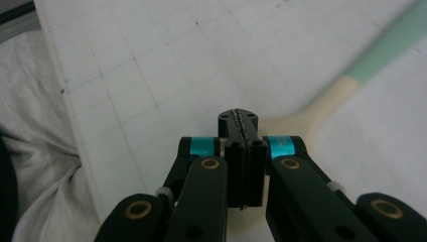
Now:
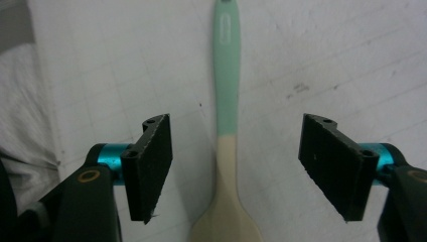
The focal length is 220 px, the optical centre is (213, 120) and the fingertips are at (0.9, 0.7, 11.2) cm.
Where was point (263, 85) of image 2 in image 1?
out of view
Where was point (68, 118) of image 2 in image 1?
[71, 53]
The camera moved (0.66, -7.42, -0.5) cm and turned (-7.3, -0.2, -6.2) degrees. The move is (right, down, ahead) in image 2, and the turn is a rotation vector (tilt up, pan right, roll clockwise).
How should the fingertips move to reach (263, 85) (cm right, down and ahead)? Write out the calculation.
In image 1: out of view, so can't triangulate
Estimated depth: about 14.1 cm
Right of the camera = (x - centre x) * depth / focal length = (263 - 213) * 14.1 / 220 = 3.2 cm
Down from the camera = (y - centre y) * depth / focal length = (85 - 120) * 14.1 / 220 = -2.2 cm
From the fingertips = (right, down, depth) - fingertips = (3.2, -2.2, 14.1) - (0.9, 0.7, 11.2) = (2.3, -2.9, 2.9) cm
Between the fingers? no
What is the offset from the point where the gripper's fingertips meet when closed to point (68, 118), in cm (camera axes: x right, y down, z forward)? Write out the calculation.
In image 1: (71, 53)
Lens distortion: small
With the camera's turn undone = (71, 53) rotated by (7.3, 0.2, 6.2) degrees = (75, 5)
Disparity in y = 5 - 118 = -113 px
Pixels from centre = 5 - 120 = -115 px
Depth = (focal length * move down - pixels from centre * move ahead) / disparity = (220 * (-7.42) - (-115) * (-0.5)) / (-113) = (-1632.4 - 57.5) / (-113) = -1689.9 / (-113) = 15.0 cm
Right of the camera = (x - centre x) * depth / focal length = (68 - 213) * 15.0 / 220 = -9.9 cm
Down from the camera = (y - centre y) * depth / focal length = (118 - 120) * 15.0 / 220 = -0.1 cm
From the fingertips = (right, down, depth) - fingertips = (-9.9, -0.1, 15.0) - (0.9, 0.7, 11.2) = (-10.8, -0.8, 3.8) cm
Between the fingers? no
